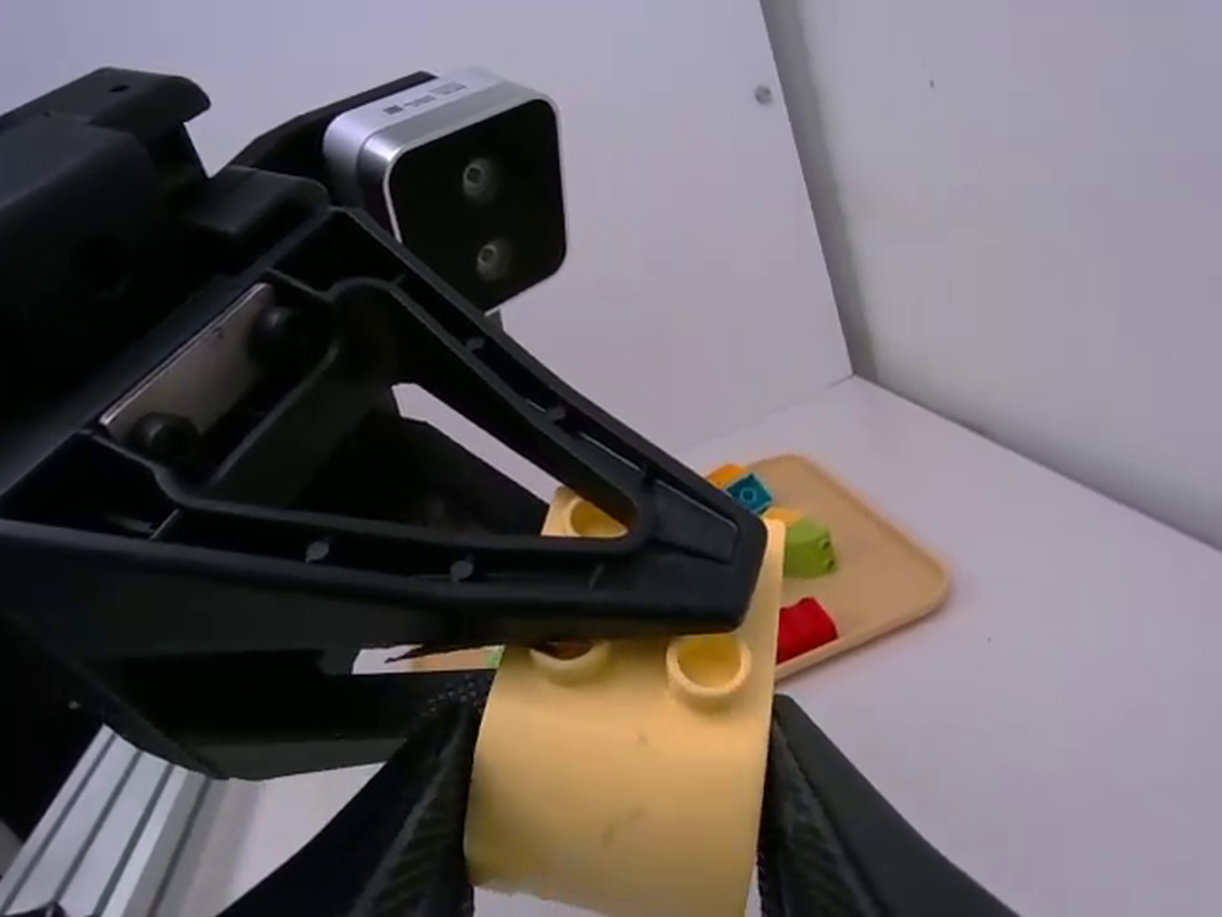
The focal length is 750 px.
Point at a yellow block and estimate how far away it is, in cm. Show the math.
Location: (621, 755)
Opposite edges: (492, 696), (769, 727)
Apparent size = √((769 − 492)² + (727 − 696)²) = 279 px
Real size ≈ 3.1 cm
Distance from the camera = focal length × real size / apparent size = 750 × 3.1 / 279 = 8.3 cm
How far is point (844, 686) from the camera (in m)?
0.439
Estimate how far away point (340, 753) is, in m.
0.105
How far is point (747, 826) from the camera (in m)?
0.077
